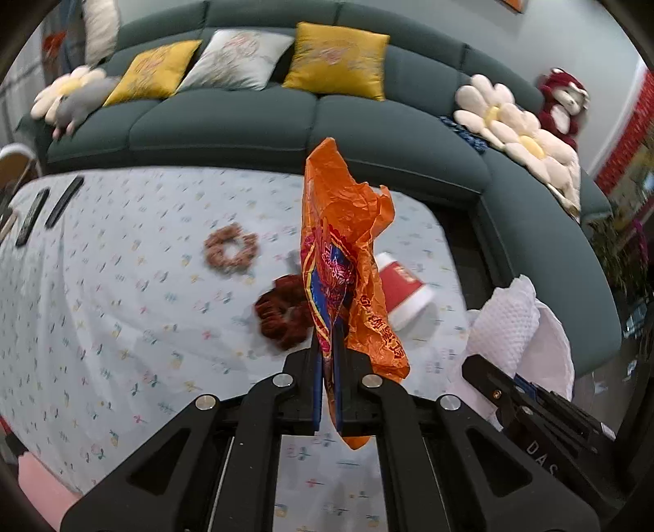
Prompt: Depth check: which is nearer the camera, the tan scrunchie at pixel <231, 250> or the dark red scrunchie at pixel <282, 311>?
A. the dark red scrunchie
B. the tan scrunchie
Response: A. the dark red scrunchie

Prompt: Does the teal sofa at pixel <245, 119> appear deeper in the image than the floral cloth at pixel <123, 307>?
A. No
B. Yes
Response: B. Yes

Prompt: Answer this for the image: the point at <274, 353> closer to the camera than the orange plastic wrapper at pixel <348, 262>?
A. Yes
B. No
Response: B. No

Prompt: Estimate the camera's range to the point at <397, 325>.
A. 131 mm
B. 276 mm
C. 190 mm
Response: B. 276 mm

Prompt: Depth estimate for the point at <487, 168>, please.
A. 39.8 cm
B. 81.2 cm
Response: B. 81.2 cm

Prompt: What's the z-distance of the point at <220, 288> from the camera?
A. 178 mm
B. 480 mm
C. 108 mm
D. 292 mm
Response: D. 292 mm

